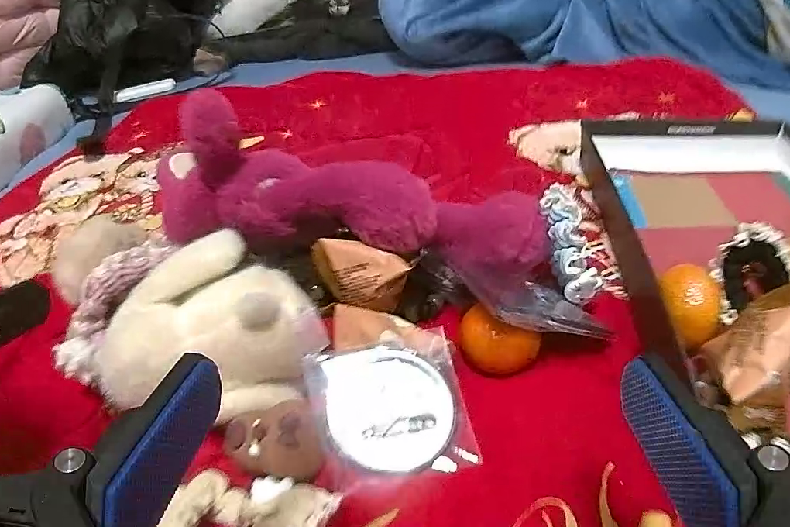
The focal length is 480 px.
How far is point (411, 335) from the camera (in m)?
0.207
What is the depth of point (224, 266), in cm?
20.5
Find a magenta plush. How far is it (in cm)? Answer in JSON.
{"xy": [330, 204], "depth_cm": 23.8}
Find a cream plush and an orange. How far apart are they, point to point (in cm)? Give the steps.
Cream plush: pixel (221, 328), depth: about 19.2 cm
Orange: pixel (500, 339), depth: about 20.5 cm
Gap across the image: about 12.2 cm
Depth gap = 20.5 - 19.2 = 1.3 cm
Total distance = sqrt(gap across the image^2 + depth gap^2) = sqrt(12.2^2 + 1.3^2) = 12.3 cm
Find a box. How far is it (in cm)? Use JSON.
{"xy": [694, 146], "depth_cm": 36.7}
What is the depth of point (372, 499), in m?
0.161
